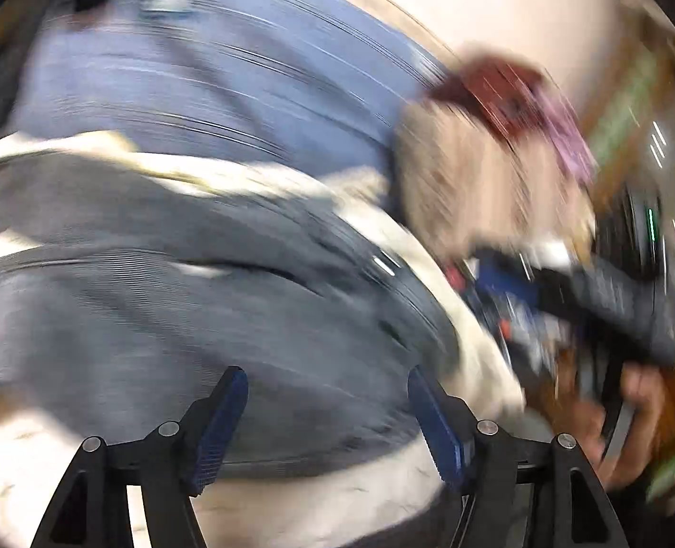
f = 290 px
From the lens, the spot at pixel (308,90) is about 51.7 cm away.
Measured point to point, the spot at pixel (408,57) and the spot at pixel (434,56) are 14.7 cm apart.
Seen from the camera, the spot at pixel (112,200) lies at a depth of 26.0 cm.
